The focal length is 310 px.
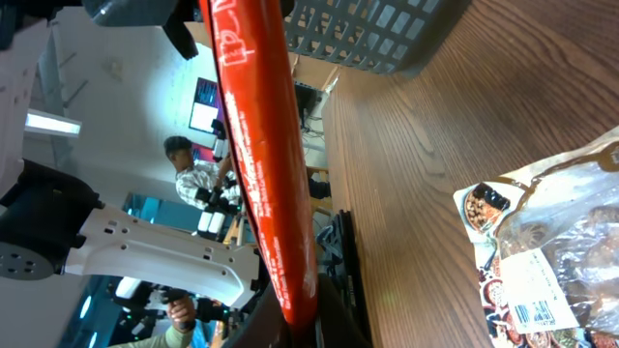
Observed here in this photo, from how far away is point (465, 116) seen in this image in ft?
1.15

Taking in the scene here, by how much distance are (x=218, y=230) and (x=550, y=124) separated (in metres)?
1.74

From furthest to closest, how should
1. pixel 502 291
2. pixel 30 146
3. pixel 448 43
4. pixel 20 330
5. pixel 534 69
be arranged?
pixel 30 146
pixel 20 330
pixel 448 43
pixel 534 69
pixel 502 291

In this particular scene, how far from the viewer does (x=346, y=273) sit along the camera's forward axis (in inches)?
17.82

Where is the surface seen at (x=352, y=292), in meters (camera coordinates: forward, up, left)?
(0.434, -0.166, -0.063)

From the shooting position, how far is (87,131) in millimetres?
3813

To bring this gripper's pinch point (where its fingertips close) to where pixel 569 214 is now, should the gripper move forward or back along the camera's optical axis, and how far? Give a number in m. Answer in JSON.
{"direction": "forward", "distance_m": 0.113}

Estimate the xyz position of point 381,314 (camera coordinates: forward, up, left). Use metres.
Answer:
(0.396, -0.180, -0.095)

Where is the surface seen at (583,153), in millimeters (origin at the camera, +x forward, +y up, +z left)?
(227, 14, -202)

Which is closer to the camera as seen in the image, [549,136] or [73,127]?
[549,136]

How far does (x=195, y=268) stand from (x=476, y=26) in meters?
0.44

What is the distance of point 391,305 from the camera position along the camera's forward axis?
0.38m

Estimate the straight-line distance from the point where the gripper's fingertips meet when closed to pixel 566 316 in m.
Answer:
0.20

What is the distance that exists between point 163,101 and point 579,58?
4.06 metres

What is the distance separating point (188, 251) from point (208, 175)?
1.86 meters

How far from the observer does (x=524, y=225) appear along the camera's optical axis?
0.764ft

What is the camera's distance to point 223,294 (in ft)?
1.26

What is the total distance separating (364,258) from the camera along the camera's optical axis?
0.47 metres

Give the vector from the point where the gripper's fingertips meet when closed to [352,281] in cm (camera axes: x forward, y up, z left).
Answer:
(35.2, -12.1, -6.5)

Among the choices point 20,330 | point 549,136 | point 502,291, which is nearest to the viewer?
point 502,291

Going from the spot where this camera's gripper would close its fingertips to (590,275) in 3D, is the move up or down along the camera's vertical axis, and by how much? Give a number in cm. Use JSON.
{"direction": "down", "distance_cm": 2.7}

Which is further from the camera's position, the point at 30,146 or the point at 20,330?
the point at 30,146

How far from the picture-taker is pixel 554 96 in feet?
0.85

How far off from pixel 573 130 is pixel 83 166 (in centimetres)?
484.3

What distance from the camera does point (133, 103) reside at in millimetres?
3733

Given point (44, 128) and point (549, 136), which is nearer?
point (549, 136)

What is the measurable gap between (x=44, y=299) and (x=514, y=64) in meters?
4.75
